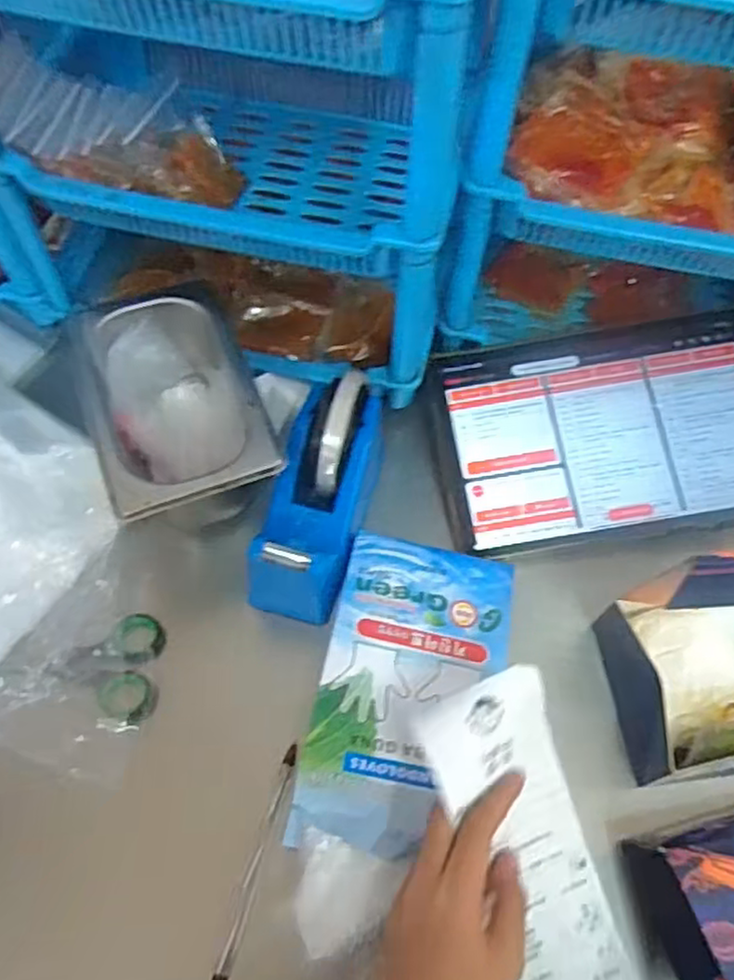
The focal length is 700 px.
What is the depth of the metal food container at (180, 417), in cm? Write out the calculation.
Edge pixels: (136, 297), (200, 499)
Real span ≈ 15.5 cm
Span in the image = sqrt((200 - 136)^2 + (499 - 297)^2) = 212 px
Depth = focal length * real span / span in the image = 700 * 15.5 / 212 = 51.2 cm
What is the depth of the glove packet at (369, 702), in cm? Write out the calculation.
Edge pixels: (447, 550), (371, 854)
Real span ≈ 20.0 cm
Span in the image = sqrt((447 - 371)^2 + (854 - 550)^2) = 313 px
Depth = focal length * real span / span in the image = 700 * 20.0 / 313 = 44.7 cm
